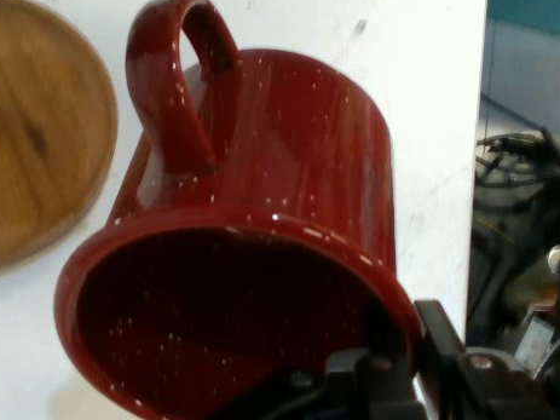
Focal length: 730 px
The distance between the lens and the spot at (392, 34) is 16.1 inches.
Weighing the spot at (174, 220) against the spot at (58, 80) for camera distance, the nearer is the spot at (174, 220).
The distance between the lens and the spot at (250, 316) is 9.0 inches.
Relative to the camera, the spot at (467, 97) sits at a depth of 15.7 inches.
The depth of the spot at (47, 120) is 14.2 inches.
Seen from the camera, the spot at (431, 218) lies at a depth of 14.6 inches.
